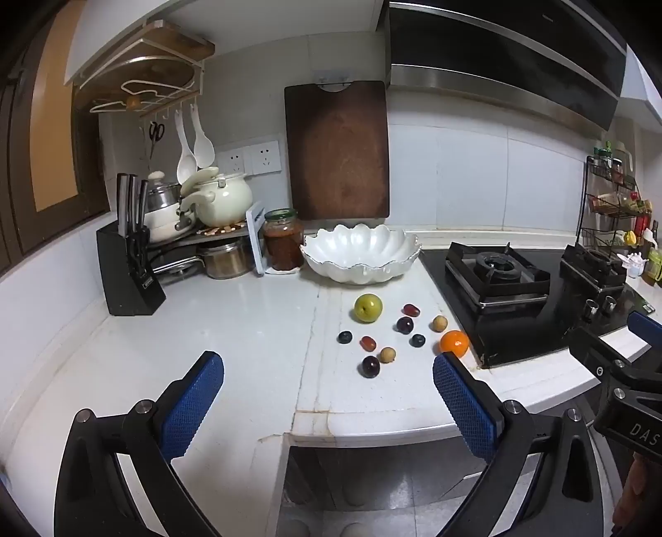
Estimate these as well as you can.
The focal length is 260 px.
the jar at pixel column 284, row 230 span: 15.2 cm
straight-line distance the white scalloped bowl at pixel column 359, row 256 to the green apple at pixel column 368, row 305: 28.0 cm
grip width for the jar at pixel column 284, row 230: 9.3 cm
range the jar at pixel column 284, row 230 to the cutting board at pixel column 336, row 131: 29.7 cm
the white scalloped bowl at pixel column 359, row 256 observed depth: 67.4 cm
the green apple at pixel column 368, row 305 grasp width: 4.6 cm
